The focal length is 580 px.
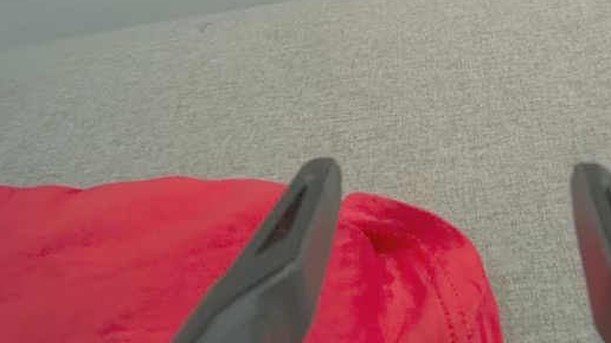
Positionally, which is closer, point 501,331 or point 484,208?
point 501,331

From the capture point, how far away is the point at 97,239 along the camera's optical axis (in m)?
0.256

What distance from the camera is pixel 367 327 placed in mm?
189

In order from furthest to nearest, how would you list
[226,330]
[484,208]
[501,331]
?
[484,208]
[501,331]
[226,330]

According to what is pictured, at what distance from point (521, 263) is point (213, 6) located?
540 mm

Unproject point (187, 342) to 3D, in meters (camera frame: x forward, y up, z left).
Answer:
(0.075, -0.020, 0.013)

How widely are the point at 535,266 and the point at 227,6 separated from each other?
1.754 ft

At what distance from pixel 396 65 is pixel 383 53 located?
1.6 cm

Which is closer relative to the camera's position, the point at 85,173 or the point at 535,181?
the point at 535,181

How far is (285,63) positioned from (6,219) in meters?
0.151

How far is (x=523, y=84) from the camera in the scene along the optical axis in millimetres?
262

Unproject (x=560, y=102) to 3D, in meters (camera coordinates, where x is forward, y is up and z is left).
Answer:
(0.247, 0.031, -0.115)

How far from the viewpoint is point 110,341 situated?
0.734ft

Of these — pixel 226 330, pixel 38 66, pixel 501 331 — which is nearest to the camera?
pixel 226 330

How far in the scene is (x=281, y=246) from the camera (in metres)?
0.088

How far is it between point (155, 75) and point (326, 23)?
10.6 cm

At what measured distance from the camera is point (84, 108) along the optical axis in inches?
14.15

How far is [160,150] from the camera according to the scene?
30.7 centimetres

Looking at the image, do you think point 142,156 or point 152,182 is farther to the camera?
point 142,156

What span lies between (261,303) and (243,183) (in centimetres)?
17.6

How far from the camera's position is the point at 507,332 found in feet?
0.608

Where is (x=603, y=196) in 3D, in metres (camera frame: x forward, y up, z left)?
(0.087, -0.005, -0.048)

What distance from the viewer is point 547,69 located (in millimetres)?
266
